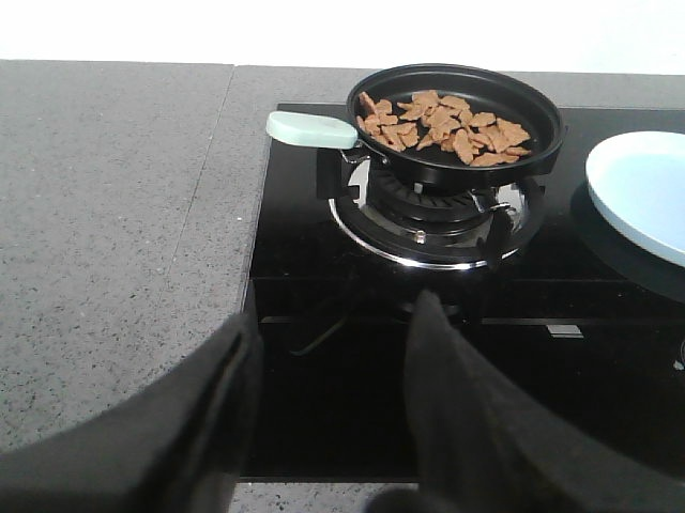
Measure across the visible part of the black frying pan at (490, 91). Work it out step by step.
Real size ≈ 15.8 cm
Edge pixels: (346, 105), (558, 150)
Size in the image = sqrt((558 - 346)^2 + (150 - 105)^2) = 217 px
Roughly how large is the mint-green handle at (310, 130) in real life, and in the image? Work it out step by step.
Real size ≈ 5.9 cm
Edge pixels: (266, 125), (357, 136)
Size in the image = sqrt((357 - 266)^2 + (136 - 125)^2) = 92 px
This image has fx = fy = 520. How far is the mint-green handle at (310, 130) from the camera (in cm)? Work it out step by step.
Distance from the camera = focal length * real size / size in the image = 520 * 5.9 / 92 = 33.3 cm
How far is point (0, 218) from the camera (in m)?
0.436
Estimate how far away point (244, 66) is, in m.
0.659
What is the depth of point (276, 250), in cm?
41.0
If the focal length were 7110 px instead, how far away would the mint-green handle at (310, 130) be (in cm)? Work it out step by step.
Distance from the camera = focal length * real size / size in the image = 7110 * 5.9 / 92 = 456.0 cm
